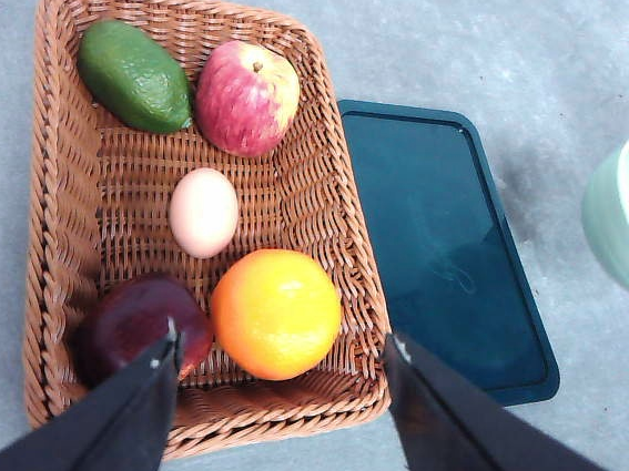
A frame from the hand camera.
- Which of the apple @ (247, 85) and the orange fruit @ (275, 305) is at the front, depth-wise?
- the orange fruit
- What's the actual width across the green fruit @ (130, 72)?
- 5.5 centimeters
- Width of the orange fruit @ (275, 305) please.
- 7.4 centimeters
- Using depth, how far is the apple @ (247, 85) from the orange fruit @ (275, 305)?
- 14.2 centimeters
- How much is the width of the apple @ (247, 85)?
- 6.7 centimeters
